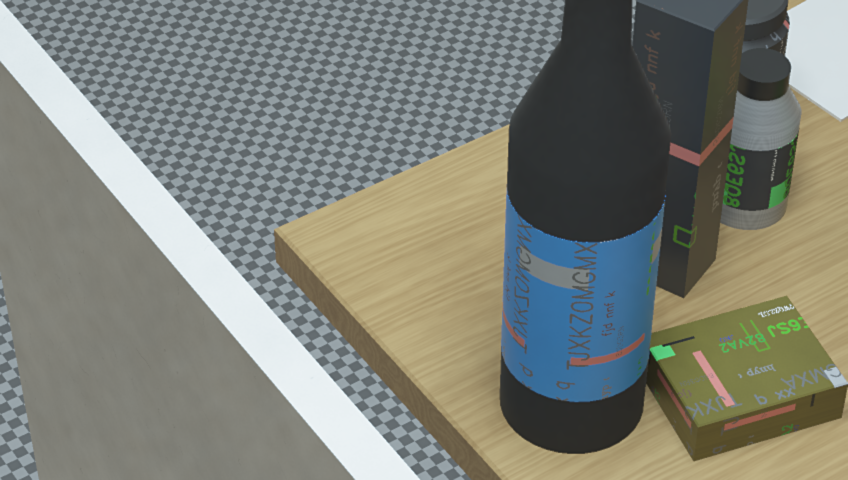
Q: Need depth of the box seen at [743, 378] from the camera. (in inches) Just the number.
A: 44.5
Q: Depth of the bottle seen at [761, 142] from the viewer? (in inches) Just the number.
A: 47.4
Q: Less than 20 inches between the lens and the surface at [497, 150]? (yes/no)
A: no
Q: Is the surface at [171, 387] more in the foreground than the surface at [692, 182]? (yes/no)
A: yes
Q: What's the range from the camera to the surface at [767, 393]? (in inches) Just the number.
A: 44.2
